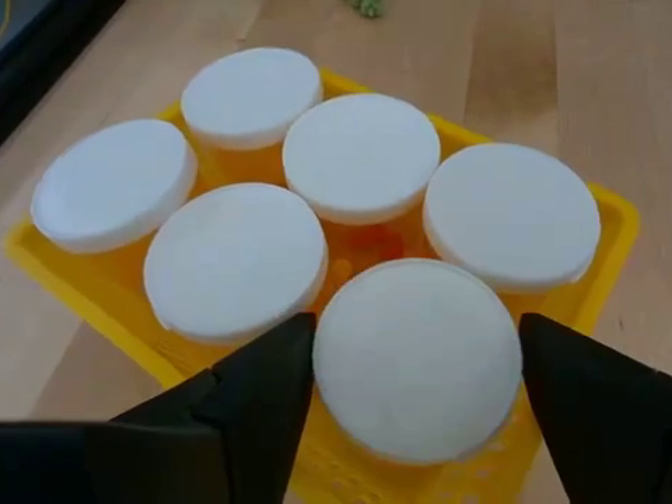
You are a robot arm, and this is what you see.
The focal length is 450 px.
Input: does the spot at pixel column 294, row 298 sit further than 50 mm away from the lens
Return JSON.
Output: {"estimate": true}
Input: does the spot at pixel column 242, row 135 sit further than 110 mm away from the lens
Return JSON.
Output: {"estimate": true}
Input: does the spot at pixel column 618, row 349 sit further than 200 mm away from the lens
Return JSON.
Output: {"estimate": false}
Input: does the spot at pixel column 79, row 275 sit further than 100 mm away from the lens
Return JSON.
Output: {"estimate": true}
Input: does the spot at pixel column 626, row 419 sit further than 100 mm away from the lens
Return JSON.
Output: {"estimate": false}
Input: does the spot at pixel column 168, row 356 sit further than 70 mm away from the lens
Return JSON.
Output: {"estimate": true}
